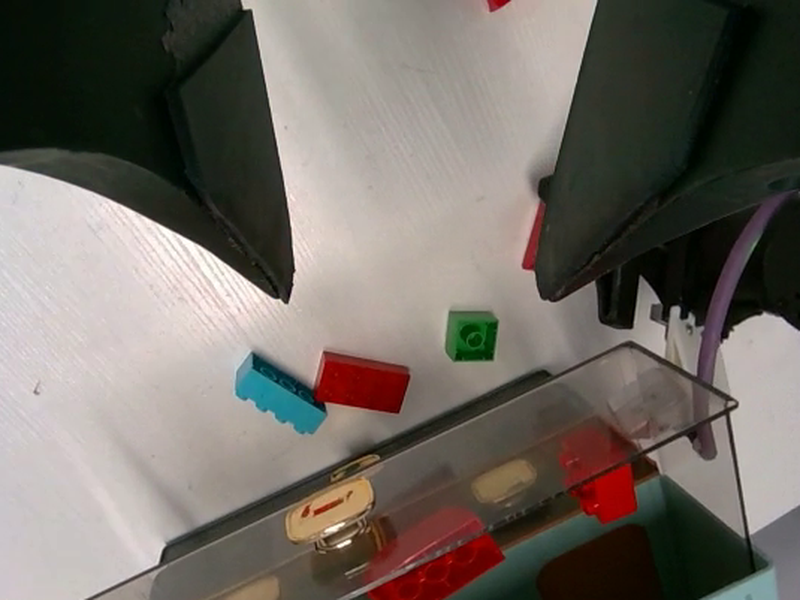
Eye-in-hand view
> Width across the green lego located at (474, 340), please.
Looks like 0.038 m.
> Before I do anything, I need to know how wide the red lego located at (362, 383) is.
Looks like 0.036 m.
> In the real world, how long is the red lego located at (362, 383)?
About 0.066 m.
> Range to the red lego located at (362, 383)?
Approximately 0.422 m.
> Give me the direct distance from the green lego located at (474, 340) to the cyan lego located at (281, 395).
Looks like 0.145 m.
